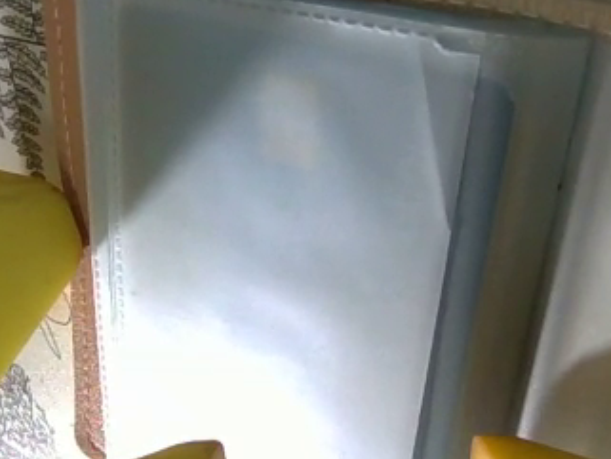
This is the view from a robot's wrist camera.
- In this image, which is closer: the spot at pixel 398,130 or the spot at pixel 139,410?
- The spot at pixel 398,130
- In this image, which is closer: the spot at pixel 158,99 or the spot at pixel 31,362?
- The spot at pixel 158,99
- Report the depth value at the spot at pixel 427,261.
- 3.3in
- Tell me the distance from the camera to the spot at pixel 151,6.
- 3.7in
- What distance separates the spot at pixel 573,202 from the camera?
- 3.2in
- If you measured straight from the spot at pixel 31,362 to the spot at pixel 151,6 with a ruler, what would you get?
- 3.9in
